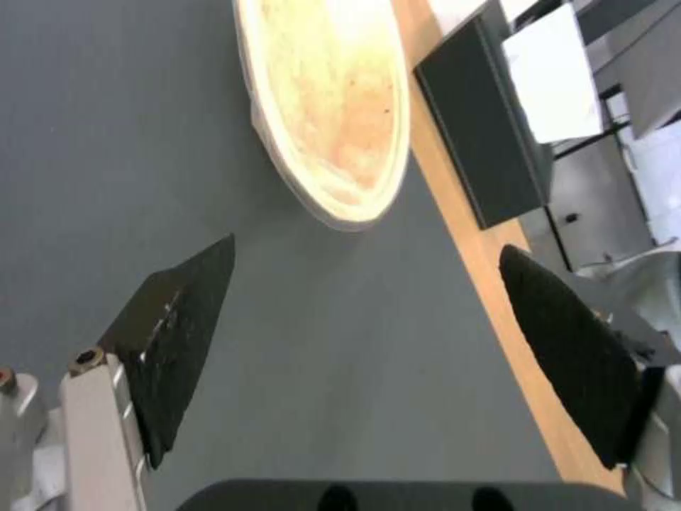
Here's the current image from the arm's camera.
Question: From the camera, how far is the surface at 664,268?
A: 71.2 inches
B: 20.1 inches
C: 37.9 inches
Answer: C

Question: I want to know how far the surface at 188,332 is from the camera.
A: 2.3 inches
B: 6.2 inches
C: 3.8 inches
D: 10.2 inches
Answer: C

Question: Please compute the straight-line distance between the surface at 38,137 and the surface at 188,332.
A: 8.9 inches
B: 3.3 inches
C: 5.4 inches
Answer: C

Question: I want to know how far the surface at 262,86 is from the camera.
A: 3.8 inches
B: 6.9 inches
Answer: B

